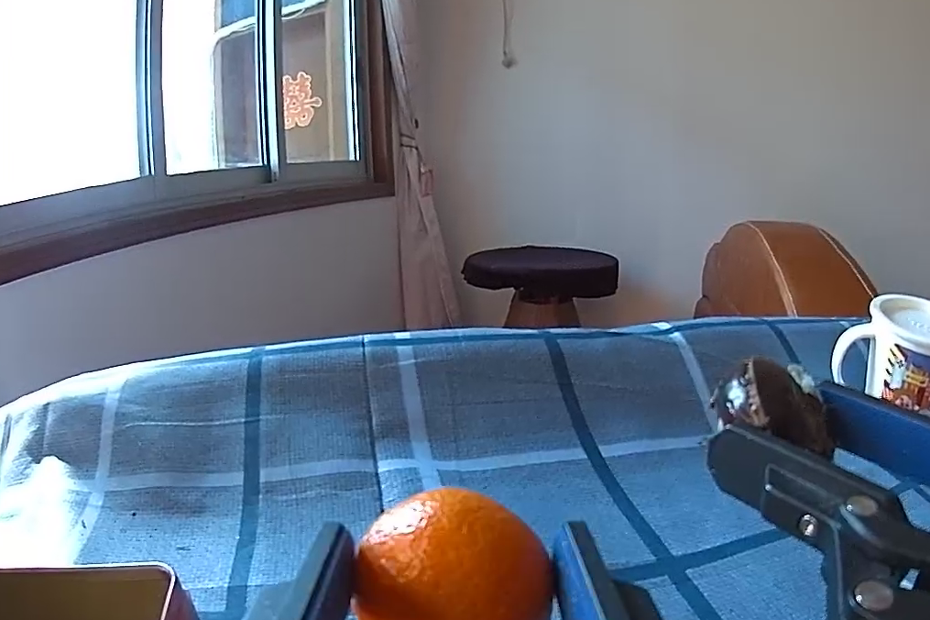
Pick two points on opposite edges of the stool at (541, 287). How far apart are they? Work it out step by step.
Actual size ≈ 53.1 cm
Edges: (474, 287), (617, 287)
Apparent size = 617 - 474 = 143 px
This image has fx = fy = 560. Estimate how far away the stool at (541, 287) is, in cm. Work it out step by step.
Depth = focal length · actual size / apparent size = 560 · 53.1 / 143 = 207.9 cm
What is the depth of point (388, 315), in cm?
235.3
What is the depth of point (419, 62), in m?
2.110
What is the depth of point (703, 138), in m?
2.014
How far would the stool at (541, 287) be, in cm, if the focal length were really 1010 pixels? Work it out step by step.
Depth = focal length · actual size / apparent size = 1010 · 53.1 / 143 = 375.0 cm
